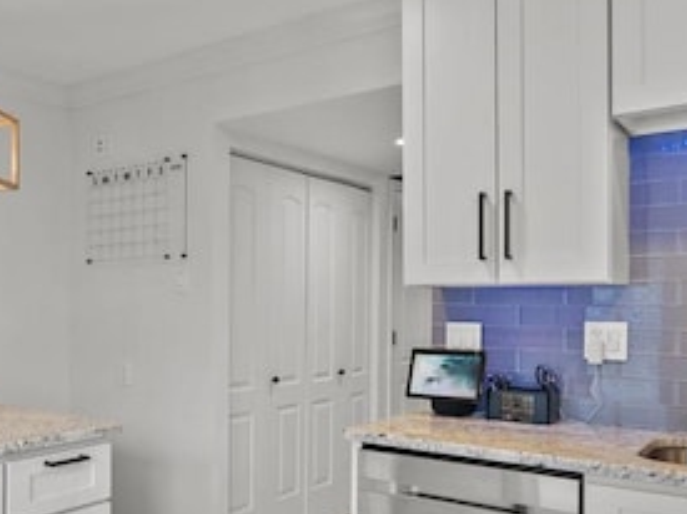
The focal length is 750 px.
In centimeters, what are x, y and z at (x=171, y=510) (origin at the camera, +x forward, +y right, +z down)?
(371, -90, 132)

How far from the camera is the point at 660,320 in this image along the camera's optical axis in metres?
2.69

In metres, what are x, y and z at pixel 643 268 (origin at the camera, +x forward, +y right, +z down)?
(2.72, 0.96, 0.05)

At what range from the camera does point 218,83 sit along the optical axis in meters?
3.65

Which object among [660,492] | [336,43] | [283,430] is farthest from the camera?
[283,430]

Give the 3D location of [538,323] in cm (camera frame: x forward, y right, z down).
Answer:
(289, 68, 25)

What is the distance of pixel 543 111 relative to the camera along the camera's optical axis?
2.55m

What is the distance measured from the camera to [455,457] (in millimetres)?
2292

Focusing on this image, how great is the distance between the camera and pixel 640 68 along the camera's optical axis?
242cm

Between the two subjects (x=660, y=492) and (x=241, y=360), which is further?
(x=241, y=360)

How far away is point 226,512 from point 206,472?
9.6 inches

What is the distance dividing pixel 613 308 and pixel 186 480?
2144mm

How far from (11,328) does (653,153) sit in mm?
3050

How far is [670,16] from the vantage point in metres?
2.40

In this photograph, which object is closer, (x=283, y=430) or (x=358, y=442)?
(x=358, y=442)

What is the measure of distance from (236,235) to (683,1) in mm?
2201

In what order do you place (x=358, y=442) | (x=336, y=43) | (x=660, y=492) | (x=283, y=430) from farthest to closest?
(x=283, y=430)
(x=336, y=43)
(x=358, y=442)
(x=660, y=492)

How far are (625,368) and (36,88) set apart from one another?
3.19 m

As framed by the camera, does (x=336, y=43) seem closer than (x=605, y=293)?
No

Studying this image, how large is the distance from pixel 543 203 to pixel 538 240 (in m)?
0.12

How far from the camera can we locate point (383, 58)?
3.21m

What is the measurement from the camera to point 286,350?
4.20 metres

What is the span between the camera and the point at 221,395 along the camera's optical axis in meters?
3.63
